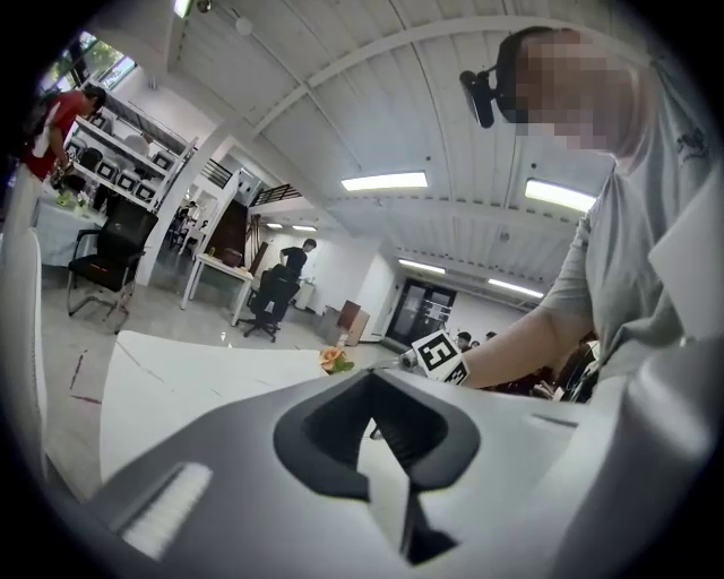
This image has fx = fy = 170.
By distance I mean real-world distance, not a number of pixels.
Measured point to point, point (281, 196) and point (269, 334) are 5.0 metres apart.
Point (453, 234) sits 3.0 metres from the camera.
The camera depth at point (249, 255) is 4.9 metres.
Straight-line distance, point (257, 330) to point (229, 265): 1.1 metres.
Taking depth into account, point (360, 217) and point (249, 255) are 3.9 metres apart.
